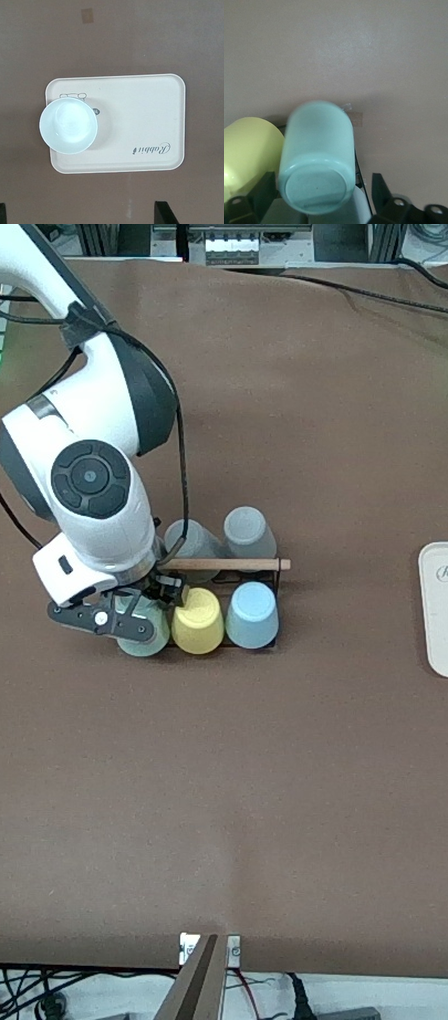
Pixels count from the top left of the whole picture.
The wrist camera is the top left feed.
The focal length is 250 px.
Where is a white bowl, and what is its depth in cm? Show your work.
Location: (68, 125)
Edges: (39, 125), (97, 125)
Size in pixels = 97 - 39 = 58 px
True size ≈ 11.9 cm
Distance from the camera = focal length × true size / size in pixels = 250 × 11.9 / 58 = 51.3 cm
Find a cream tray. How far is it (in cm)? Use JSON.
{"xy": [147, 116], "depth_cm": 56.2}
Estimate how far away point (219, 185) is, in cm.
58.8
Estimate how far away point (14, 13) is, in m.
0.528
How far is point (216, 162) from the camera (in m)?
0.579
